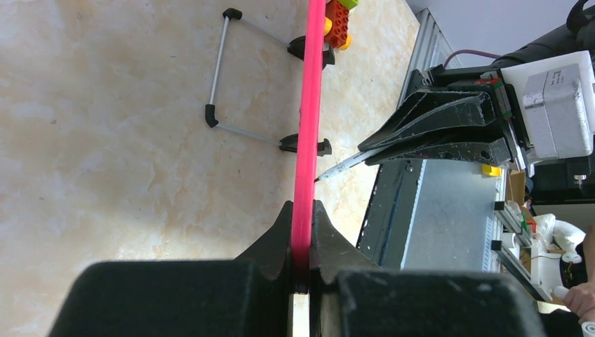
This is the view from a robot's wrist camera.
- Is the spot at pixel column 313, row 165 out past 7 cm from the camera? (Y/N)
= Y
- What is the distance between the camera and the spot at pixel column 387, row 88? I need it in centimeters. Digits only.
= 60.2
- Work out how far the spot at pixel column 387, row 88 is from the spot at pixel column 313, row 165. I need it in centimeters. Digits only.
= 55.3
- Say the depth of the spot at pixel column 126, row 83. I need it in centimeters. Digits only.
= 29.2
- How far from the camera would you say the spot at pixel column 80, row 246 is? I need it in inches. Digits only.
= 10.0
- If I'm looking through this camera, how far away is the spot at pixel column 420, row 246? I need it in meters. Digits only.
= 0.597
